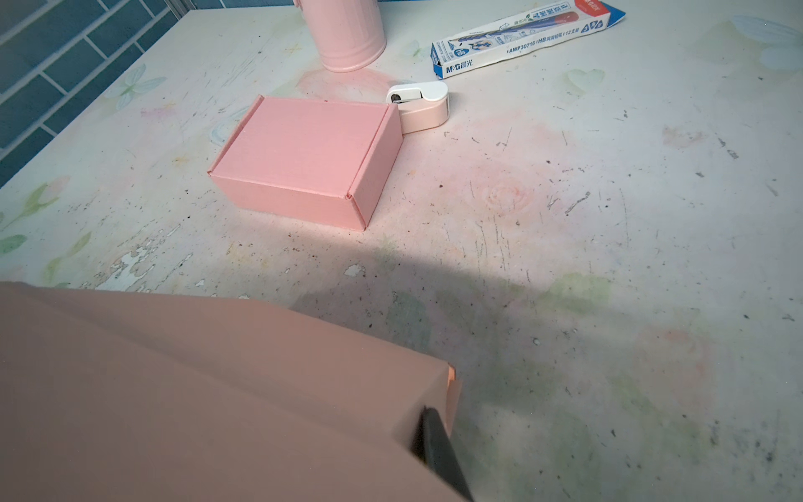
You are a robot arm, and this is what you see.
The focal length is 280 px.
Tell me how much farther the gripper must advance to line up with the pink pencil bucket at [344, 23].
346 millimeters

what correction lines the end effector up with the pink box at [305, 161]? horizontal and vertical
86 millimeters to the left, 51 millimeters up

To point the jaws dead-on at the white stapler at [422, 100], how much should they move horizontally and vertically in the gripper's frame?
17 millimeters to the right, 96 millimeters up

What depth would a depth sensor at the camera report for the white stapler at [422, 100]?
279 millimeters

What forward advance puts the fingertips level with the pink box at [305, 161]?
194 millimeters

Where's the pink pencil bucket at [344, 23] relative to the claw, left or right?
Left

Along the hand's up/down axis, how far is the pink pencil bucket at [344, 23] from the gripper's pointing line?
171 millimeters up

